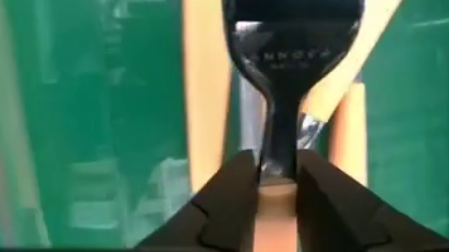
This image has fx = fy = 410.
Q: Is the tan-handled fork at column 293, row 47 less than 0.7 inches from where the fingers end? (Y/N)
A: N
